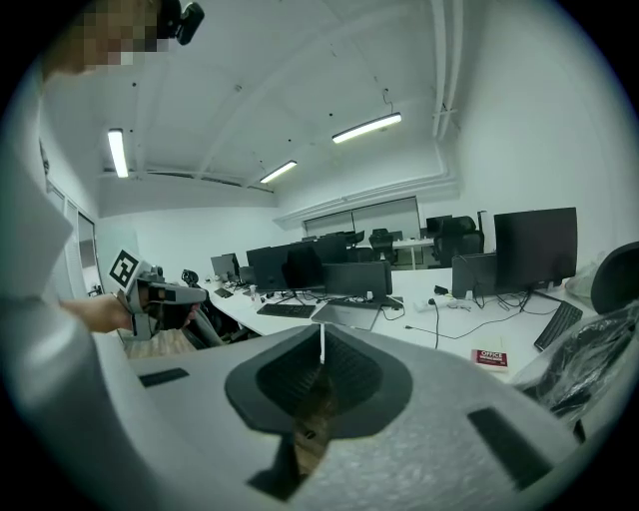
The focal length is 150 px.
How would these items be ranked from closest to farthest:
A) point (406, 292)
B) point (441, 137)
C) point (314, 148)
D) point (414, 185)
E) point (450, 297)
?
point (450, 297) < point (406, 292) < point (441, 137) < point (414, 185) < point (314, 148)

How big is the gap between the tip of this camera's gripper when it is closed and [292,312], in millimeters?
970

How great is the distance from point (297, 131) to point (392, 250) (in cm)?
325.9

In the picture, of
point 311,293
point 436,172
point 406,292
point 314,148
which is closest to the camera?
point 406,292

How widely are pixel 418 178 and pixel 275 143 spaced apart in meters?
3.224

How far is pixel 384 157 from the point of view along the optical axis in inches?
121.90

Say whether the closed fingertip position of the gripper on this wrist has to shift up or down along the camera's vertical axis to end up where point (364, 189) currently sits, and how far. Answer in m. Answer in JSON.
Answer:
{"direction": "up", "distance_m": 1.466}

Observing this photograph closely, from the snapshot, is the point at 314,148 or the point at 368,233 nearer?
the point at 314,148

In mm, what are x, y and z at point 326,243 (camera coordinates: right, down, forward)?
(49, -63, 1349)

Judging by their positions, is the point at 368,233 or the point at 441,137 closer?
the point at 441,137

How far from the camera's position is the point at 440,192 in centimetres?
283.6

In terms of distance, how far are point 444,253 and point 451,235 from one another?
198 mm

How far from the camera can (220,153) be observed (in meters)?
2.742

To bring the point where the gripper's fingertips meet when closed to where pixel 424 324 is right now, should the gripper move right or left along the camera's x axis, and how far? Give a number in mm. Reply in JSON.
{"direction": "right", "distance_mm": 504}

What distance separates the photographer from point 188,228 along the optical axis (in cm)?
299.8

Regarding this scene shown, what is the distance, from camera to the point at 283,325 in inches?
33.56

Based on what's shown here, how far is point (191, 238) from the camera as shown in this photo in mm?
3038

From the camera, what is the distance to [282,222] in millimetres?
5475

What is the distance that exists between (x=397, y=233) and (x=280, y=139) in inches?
138.16

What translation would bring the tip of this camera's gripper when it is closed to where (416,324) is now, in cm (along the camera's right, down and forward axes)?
(47.1, 31.2, 51.1)

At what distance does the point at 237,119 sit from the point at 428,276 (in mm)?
3369

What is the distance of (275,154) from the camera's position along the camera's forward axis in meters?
3.352

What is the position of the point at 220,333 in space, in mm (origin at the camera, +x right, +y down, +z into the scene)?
(-1190, 986, 1435)

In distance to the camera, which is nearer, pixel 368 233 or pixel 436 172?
pixel 436 172

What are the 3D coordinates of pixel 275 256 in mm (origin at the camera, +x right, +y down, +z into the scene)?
(-369, 56, 1161)

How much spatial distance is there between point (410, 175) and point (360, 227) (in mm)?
1929

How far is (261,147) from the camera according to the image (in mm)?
2964
